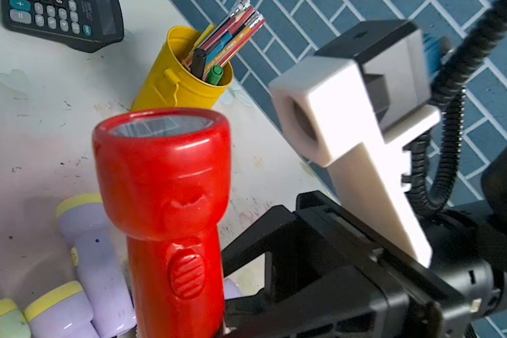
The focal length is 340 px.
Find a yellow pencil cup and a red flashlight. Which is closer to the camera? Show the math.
Yellow pencil cup: at (169, 88), depth ≈ 40.0 cm
Red flashlight: at (159, 150), depth ≈ 9.8 cm
Comparison: 9.8 < 40.0
Answer: red flashlight
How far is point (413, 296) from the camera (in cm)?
12.8
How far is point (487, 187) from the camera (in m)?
0.163
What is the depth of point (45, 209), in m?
0.336
